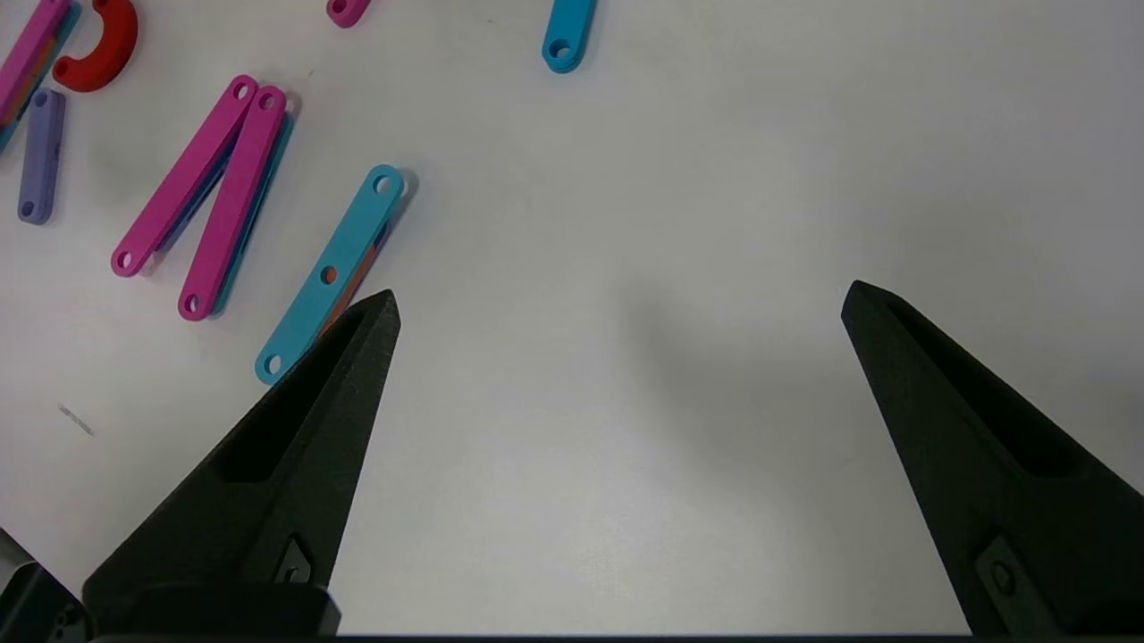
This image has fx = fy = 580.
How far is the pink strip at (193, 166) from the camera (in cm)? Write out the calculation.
Real size ≈ 12.9 cm
Edge pixels: (118, 274), (253, 80)
Size in the image = √((253 − 118)² + (274 − 80)²) = 236 px
Distance = focal length × real size / size in the image = 580 × 12.9 / 236 = 31.7 cm
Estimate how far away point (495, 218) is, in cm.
26.8
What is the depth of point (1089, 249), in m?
0.205
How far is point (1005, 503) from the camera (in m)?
0.077
